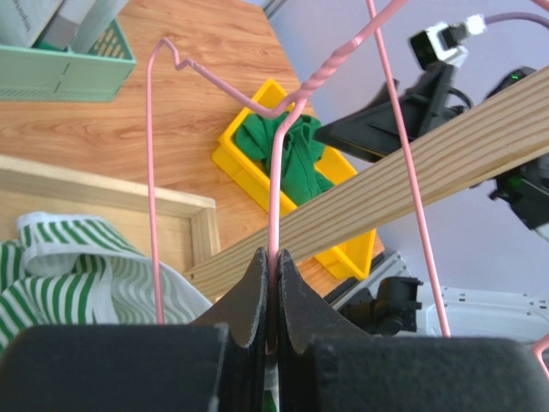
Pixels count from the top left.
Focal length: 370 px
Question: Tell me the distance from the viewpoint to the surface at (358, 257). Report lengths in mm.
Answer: 747mm.

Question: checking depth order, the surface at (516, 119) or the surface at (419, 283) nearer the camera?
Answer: The surface at (516, 119).

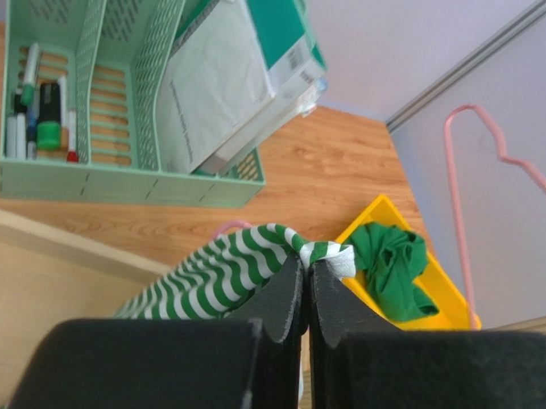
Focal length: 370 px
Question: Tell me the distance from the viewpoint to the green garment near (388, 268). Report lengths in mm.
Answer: 671mm.

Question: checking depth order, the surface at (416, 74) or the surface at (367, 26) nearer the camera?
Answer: The surface at (367, 26).

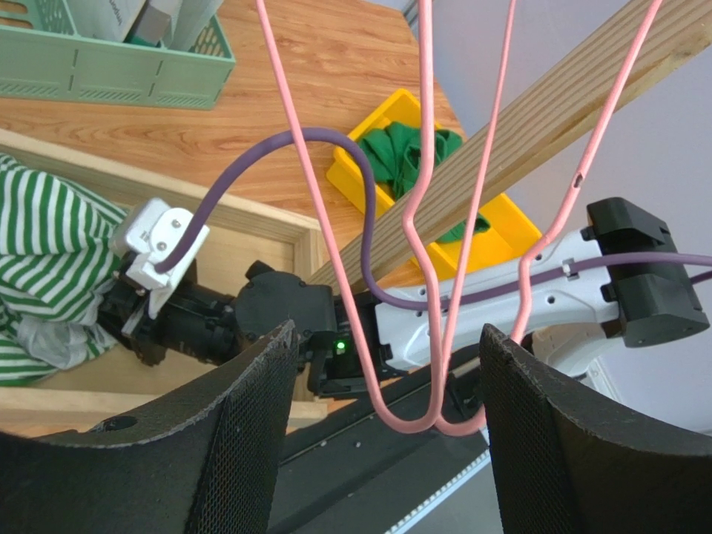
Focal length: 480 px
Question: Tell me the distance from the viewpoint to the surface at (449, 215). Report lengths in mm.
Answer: 348mm.

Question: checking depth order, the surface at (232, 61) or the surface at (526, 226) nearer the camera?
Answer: The surface at (232, 61).

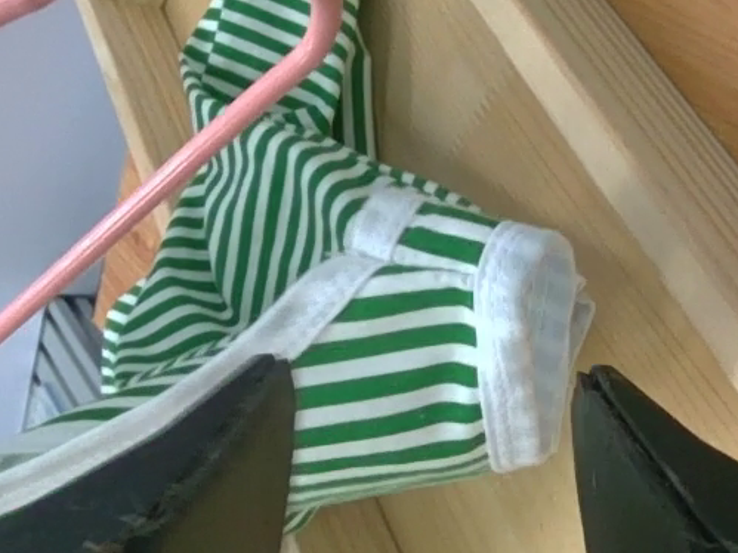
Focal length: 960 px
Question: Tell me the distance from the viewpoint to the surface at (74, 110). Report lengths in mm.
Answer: 712mm.

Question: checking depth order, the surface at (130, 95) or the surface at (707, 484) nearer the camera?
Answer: The surface at (707, 484).

